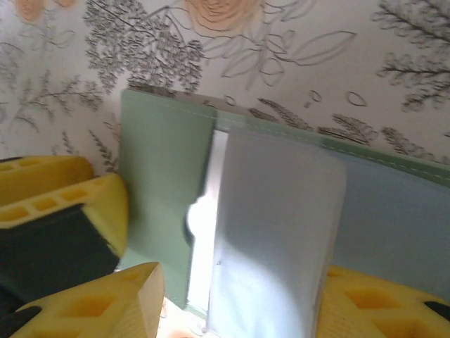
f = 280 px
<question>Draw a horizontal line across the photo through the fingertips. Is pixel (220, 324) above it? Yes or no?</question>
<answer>no</answer>
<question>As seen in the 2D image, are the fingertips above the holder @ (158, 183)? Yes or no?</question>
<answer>no</answer>
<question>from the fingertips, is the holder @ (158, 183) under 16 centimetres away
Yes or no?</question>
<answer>yes</answer>
